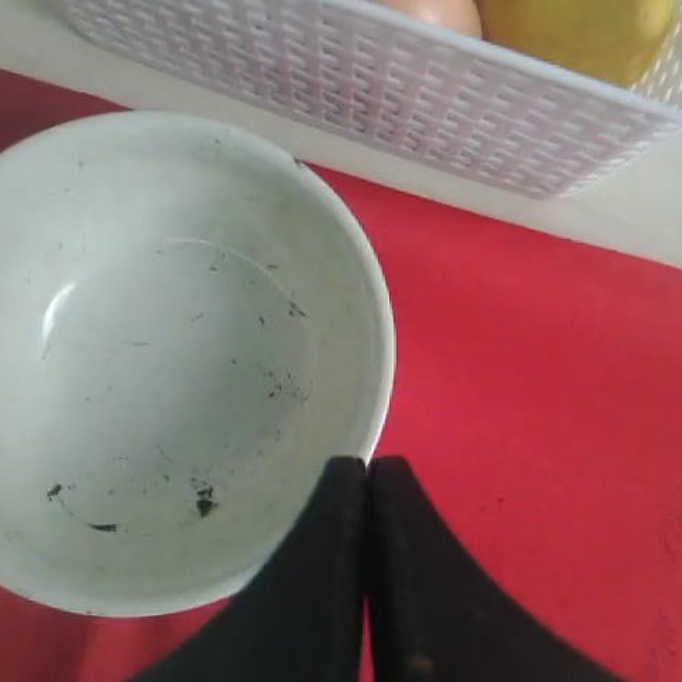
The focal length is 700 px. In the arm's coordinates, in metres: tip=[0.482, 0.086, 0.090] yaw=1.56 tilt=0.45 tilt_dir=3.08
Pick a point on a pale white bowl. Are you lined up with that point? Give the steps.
Pale white bowl: pixel (154, 337)
Where the gripper would land: (354, 448)
Gap right in the picture ~ -0.063 m
Gap up in the picture ~ 0.034 m
Picture right, in the arm's axes = (cos(yaw), sin(yaw)) = (cos(1.56), sin(1.56)) = (0.011, 1.000)
Picture up, in the arm's axes = (-sin(yaw), cos(yaw)) = (-1.000, 0.011)
Move = gap right * picture right + gap up * picture up = -0.063 * (0.011, 1.000) + 0.034 * (-1.000, 0.011) = (-0.035, -0.063) m
Target = tip + move = (0.482, 0.086) + (-0.035, -0.063) = (0.447, 0.023) m
Distance to move = sqrt((-0.035)**2 + (-0.063)**2) = 0.072 m
Lined up (within 0.02 m)? 0.072 >= 0.02, so no
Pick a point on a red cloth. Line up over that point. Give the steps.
Red cloth: pixel (604, 415)
Where the gripper would land: (354, 448)
Gap right in the picture ~ 0.082 m
Gap up in the picture ~ 0.011 m
Picture right, in the arm's axes = (cos(yaw), sin(yaw)) = (cos(1.56), sin(1.56)) = (0.011, 1.000)
Picture up, in the arm's axes = (-sin(yaw), cos(yaw)) = (-1.000, 0.011)
Move = gap right * picture right + gap up * picture up = 0.082 * (0.011, 1.000) + 0.011 * (-1.000, 0.011) = (-0.010, 0.082) m
Target = tip + move = (0.482, 0.086) + (-0.010, 0.082) = (0.472, 0.168) m
Distance to move = sqrt((-0.010)**2 + 0.082**2) = 0.083 m
Lined up already (within 0.02 m)? 0.083 >= 0.02, so no
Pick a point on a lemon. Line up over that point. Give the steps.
Lemon: pixel (601, 39)
Where the gripper would land: (354, 448)
Gap right in the picture ~ 0.068 m
Gap up in the picture ~ 0.120 m
Picture right, in the arm's axes = (cos(yaw), sin(yaw)) = (cos(1.56), sin(1.56)) = (0.011, 1.000)
Picture up, in the arm's axes = (-sin(yaw), cos(yaw)) = (-1.000, 0.011)
Move = gap right * picture right + gap up * picture up = 0.068 * (0.011, 1.000) + 0.120 * (-1.000, 0.011) = (-0.119, 0.069) m
Target = tip + move = (0.482, 0.086) + (-0.119, 0.069) = (0.363, 0.155) m
Distance to move = sqrt((-0.119)**2 + 0.069**2) = 0.138 m
Lined up already (within 0.02 m)? 0.138 >= 0.02, so no
